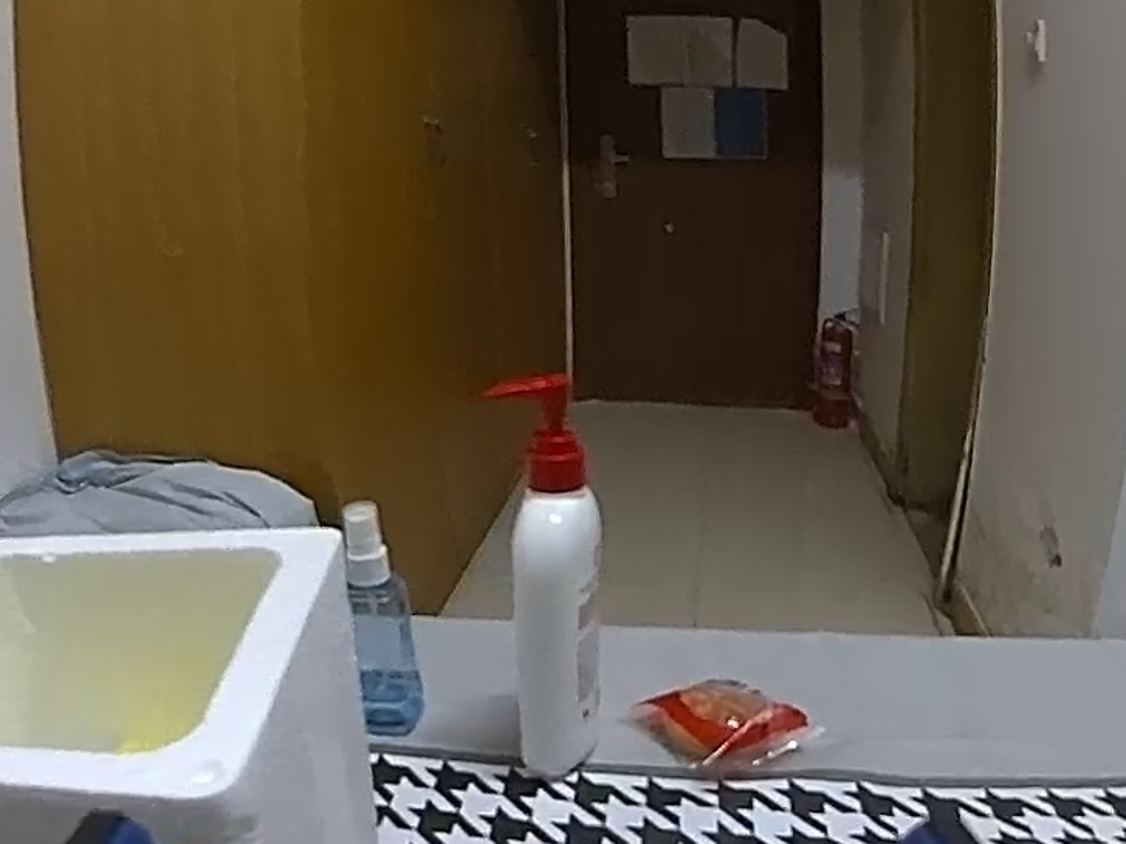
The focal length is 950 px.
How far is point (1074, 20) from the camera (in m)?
1.23
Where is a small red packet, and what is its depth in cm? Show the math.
Pixel: (714, 722)
Endpoints: (651, 733), (804, 714)
Size in pixels = sqrt((804 - 651)^2 + (733 - 714)^2) = 154 px
Actual size ≈ 8.3 cm
Depth = focal length * actual size / size in pixels = 950 * 8.3 / 154 = 51.2 cm
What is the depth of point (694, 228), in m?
3.69
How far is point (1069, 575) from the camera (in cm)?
142.4
